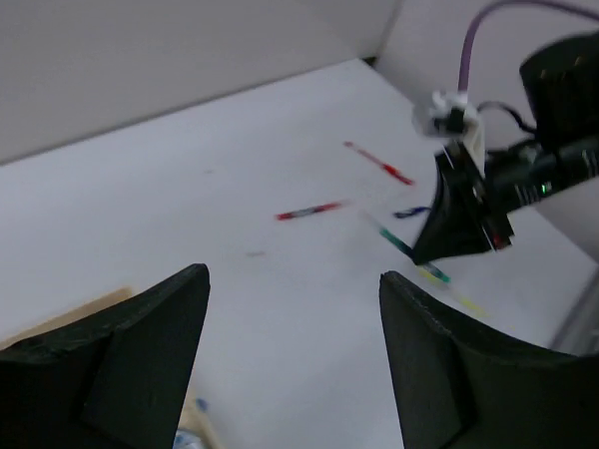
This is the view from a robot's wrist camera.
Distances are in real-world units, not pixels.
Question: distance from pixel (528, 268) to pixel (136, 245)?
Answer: approximately 65.7 centimeters

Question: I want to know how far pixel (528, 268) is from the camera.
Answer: approximately 69.3 centimeters

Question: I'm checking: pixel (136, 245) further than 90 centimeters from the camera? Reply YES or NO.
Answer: NO

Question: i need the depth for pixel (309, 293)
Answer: approximately 56.0 centimeters

